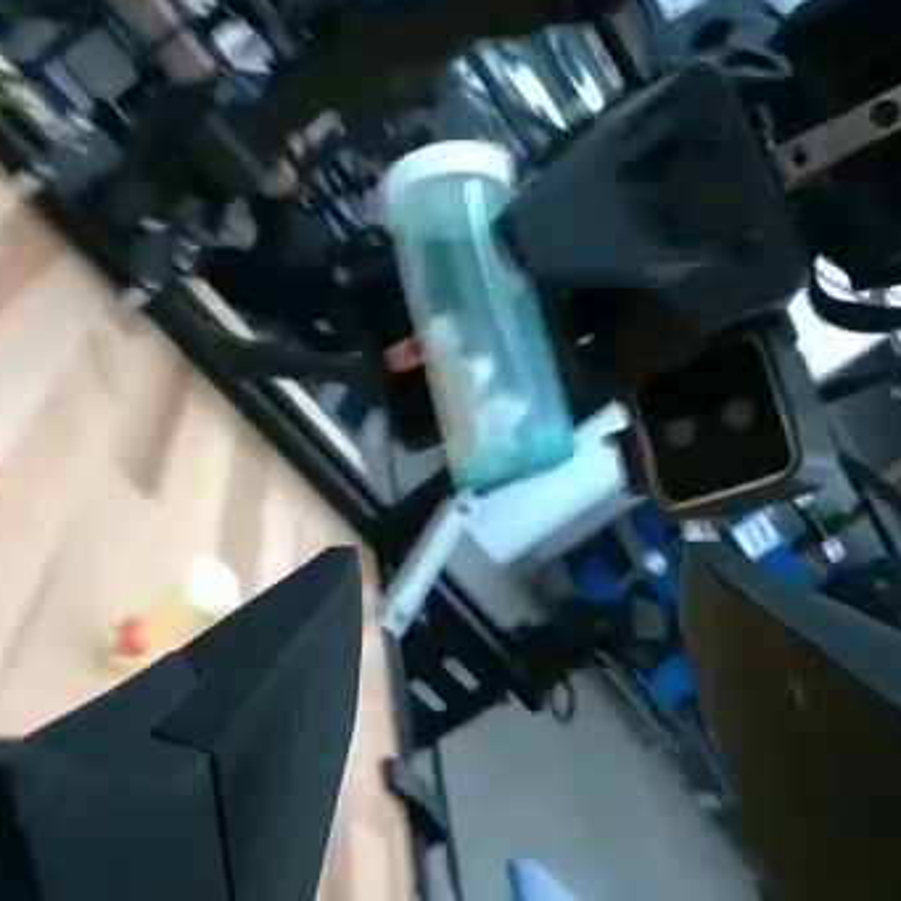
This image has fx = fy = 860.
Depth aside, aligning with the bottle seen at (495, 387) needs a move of zero centimetres to the left and one centimetre up.
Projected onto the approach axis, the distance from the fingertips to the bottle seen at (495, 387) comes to five centimetres.
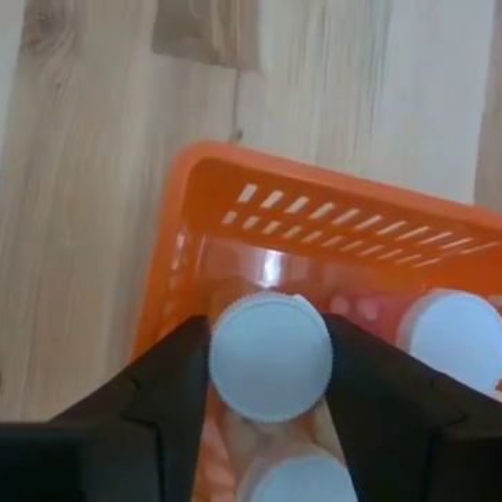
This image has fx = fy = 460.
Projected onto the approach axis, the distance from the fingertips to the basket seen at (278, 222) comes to four centimetres.
